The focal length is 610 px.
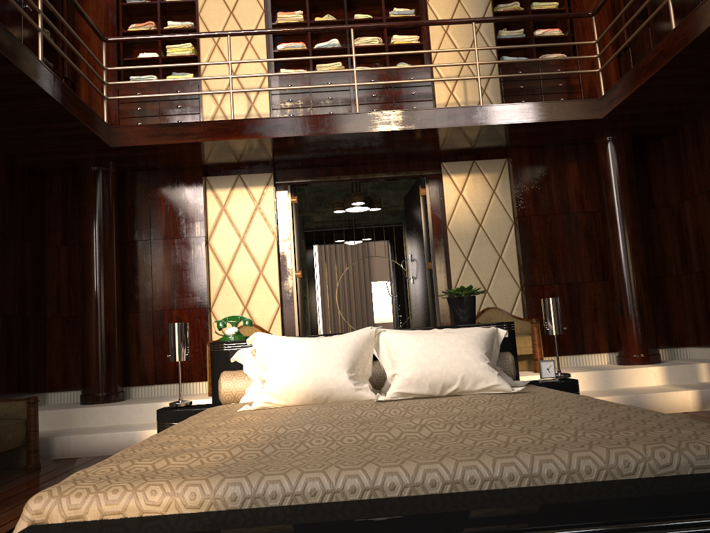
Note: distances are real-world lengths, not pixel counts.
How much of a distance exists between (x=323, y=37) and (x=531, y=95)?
2.07 m

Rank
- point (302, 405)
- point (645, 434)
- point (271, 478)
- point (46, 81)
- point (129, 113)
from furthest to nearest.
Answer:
point (129, 113) → point (46, 81) → point (302, 405) → point (645, 434) → point (271, 478)

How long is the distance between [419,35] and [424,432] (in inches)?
203

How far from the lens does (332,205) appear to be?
704 centimetres

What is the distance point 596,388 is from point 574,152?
2.11 m

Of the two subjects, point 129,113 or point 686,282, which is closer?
point 686,282

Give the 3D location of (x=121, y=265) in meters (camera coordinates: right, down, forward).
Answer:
(-1.98, -0.01, 5.21)

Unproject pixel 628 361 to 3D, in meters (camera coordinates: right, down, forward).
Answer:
(2.17, 0.75, 4.89)

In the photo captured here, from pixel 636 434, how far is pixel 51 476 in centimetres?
316

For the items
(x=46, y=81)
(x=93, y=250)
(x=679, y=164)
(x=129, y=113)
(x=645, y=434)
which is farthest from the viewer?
(x=129, y=113)

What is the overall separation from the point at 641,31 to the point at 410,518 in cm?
580

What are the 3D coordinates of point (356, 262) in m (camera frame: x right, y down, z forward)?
(0.01, -0.05, 7.29)

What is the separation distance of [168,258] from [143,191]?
2.04ft

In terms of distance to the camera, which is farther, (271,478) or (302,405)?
(302,405)

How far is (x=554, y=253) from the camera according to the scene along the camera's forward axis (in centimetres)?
531

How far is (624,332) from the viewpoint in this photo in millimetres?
4928

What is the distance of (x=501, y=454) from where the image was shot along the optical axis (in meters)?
1.19

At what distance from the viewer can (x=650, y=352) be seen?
191 inches

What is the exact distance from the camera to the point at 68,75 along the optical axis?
5399 millimetres

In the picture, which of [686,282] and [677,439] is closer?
[677,439]

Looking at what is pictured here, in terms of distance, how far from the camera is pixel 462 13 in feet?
18.6

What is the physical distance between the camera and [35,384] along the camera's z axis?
4.89m

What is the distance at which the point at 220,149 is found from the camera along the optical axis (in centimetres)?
490
